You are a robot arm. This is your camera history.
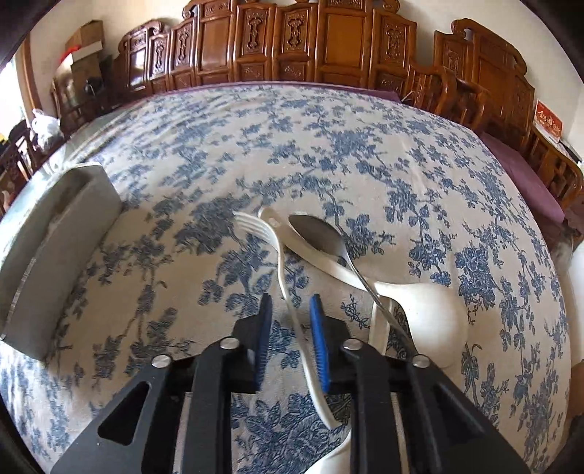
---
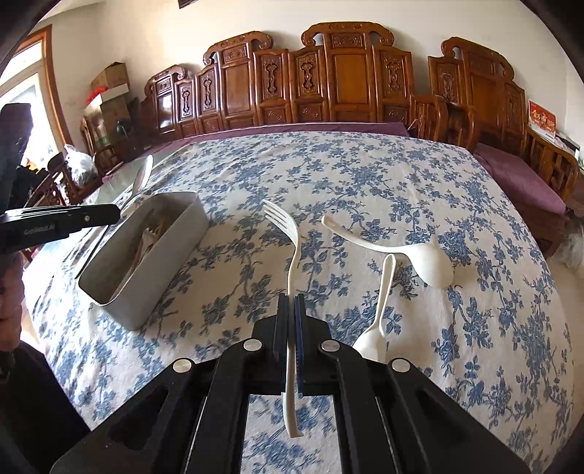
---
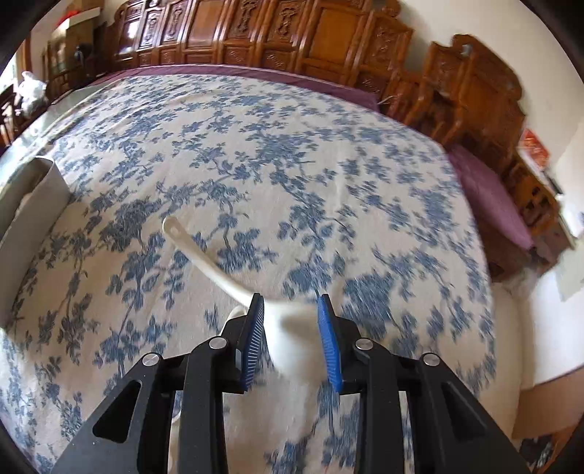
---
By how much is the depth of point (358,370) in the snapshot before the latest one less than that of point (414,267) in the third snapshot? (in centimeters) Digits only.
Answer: 13.9
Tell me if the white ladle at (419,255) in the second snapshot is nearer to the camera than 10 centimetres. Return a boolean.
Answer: False
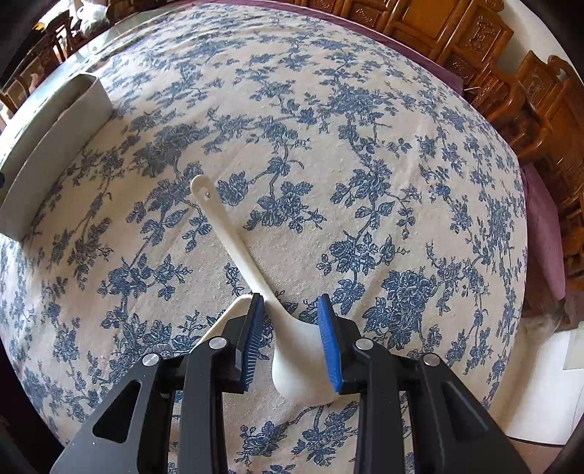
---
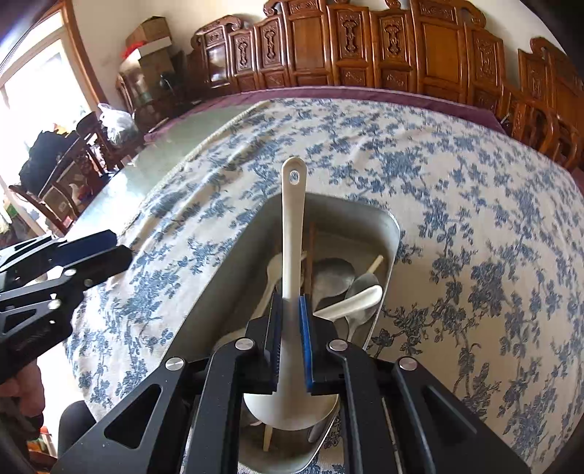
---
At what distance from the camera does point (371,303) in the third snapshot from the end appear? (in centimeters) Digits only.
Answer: 17.4
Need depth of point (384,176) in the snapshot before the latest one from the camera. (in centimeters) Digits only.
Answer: 17.6
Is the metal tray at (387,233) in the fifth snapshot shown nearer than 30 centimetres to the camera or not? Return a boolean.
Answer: True
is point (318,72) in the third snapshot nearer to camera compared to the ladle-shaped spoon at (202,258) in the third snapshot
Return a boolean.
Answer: False
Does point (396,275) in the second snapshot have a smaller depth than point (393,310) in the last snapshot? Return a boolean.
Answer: False
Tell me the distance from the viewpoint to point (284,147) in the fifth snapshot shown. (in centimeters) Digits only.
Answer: 36.8
